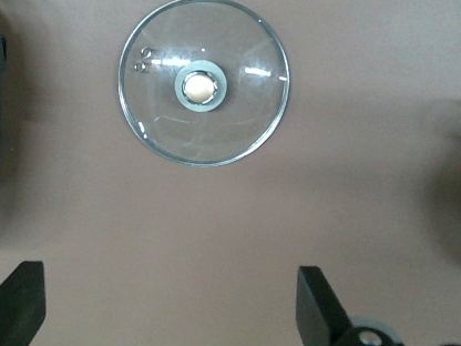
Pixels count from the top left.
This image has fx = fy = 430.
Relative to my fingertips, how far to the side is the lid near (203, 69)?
Right: 16 mm
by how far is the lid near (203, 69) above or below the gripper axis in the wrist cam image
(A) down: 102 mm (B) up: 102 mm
(B) up: 102 mm
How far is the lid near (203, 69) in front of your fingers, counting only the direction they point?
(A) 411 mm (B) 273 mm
(A) 411 mm
